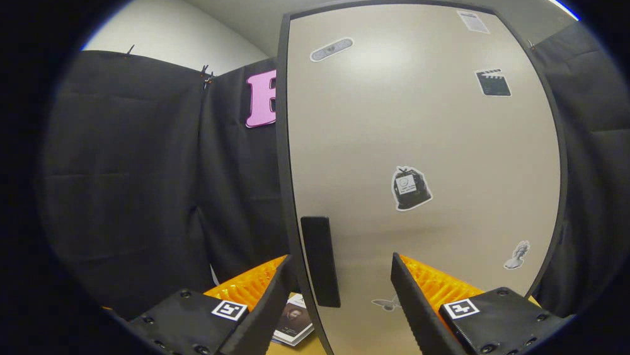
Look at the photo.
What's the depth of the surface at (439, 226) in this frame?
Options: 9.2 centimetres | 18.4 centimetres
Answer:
18.4 centimetres
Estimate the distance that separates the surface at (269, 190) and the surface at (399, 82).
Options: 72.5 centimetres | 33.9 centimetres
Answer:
72.5 centimetres
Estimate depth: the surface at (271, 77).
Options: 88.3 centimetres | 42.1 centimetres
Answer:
88.3 centimetres
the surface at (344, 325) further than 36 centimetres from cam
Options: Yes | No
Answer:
No
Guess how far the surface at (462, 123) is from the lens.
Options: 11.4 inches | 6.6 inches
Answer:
6.6 inches
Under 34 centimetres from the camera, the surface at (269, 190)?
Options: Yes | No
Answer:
No
